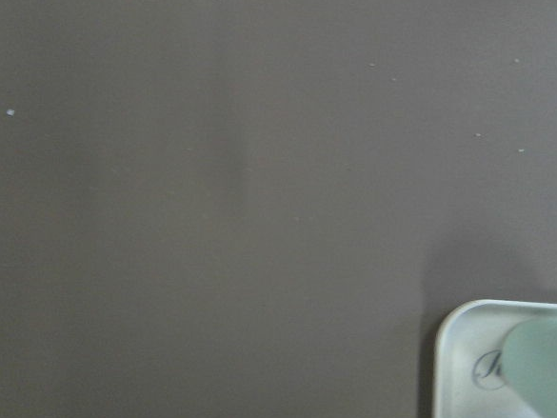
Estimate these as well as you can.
How far into the scene is pixel 404,217, counting from the camera?
A: 0.29 m
B: 0.14 m
C: 0.21 m
A: 0.29 m
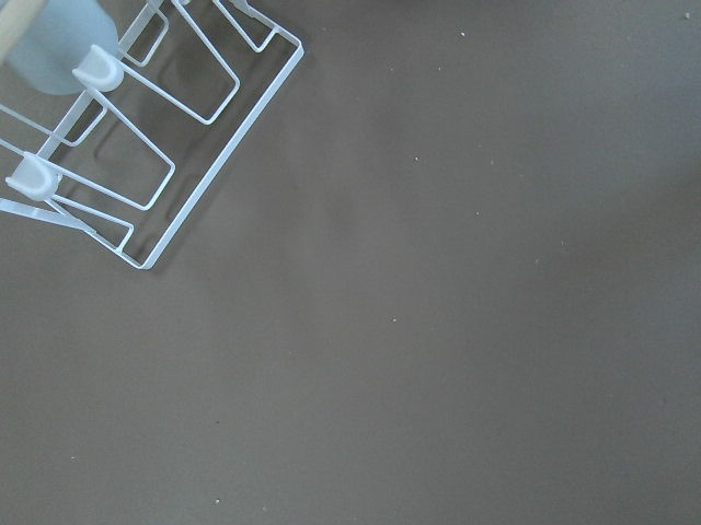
How far into the scene is pixel 509,115, counting from the camera?
A: 0.41 m
B: 0.21 m
C: 0.82 m
A: 0.41 m
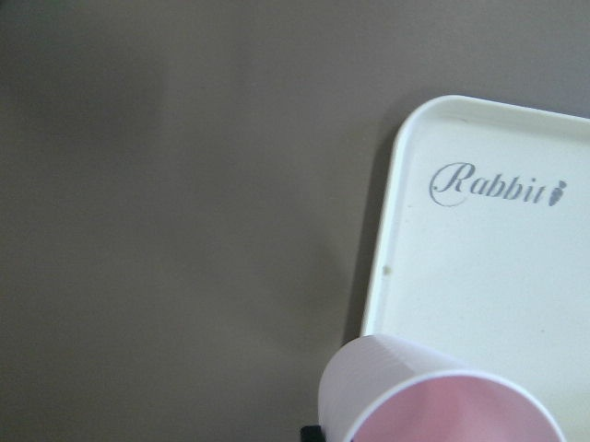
How far into the scene is pixel 240,188, counting from the camera?
A: 0.25 m
B: 0.41 m
A: 0.25 m
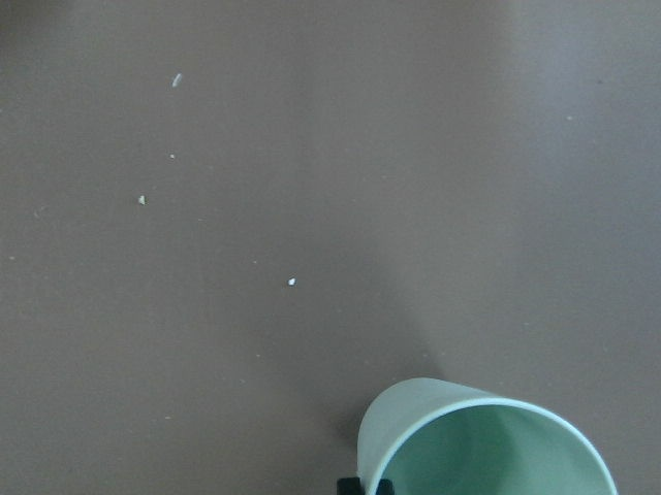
How far into the scene is pixel 256,392, counting from the camera?
A: 0.23 m
B: 0.15 m
A: 0.23 m
